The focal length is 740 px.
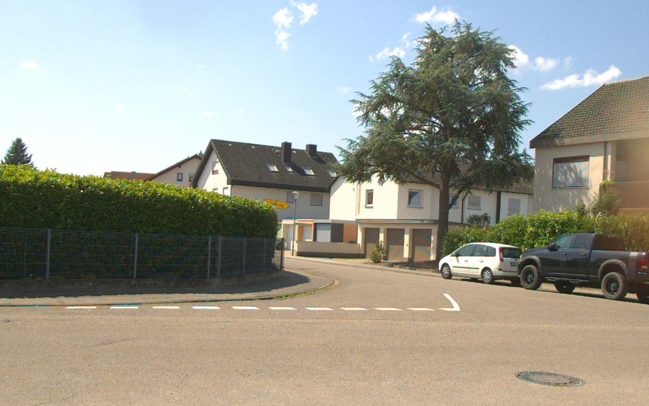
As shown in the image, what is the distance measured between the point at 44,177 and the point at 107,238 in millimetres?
1973

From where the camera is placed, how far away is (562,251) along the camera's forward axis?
25.0 metres

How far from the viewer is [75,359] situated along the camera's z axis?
773cm

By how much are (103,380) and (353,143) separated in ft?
114

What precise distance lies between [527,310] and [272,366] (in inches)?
357

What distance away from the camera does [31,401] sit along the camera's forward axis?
601 centimetres

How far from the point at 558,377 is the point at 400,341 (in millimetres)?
2466

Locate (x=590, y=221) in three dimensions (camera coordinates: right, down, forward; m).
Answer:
(10.57, 0.71, 28.89)

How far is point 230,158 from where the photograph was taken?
3073 inches

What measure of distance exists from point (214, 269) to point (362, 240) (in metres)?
33.5

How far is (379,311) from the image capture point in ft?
46.1

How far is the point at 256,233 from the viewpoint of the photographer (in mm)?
23106

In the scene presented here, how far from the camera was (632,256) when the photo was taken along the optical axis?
73.8 ft

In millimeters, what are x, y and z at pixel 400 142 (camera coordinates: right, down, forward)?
(3886, -2932, 37469)

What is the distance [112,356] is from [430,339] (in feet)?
14.5

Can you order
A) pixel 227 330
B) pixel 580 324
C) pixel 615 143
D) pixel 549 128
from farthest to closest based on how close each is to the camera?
pixel 549 128
pixel 615 143
pixel 580 324
pixel 227 330

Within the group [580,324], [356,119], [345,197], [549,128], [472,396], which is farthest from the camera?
[345,197]

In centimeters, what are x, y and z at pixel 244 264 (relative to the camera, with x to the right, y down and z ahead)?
(-236, 174, 2171)

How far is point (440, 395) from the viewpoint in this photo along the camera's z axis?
6824 millimetres

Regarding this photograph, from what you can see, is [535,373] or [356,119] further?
[356,119]

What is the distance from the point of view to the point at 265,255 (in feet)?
78.0

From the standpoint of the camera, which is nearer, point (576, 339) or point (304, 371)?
point (304, 371)

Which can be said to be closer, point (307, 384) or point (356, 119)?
point (307, 384)
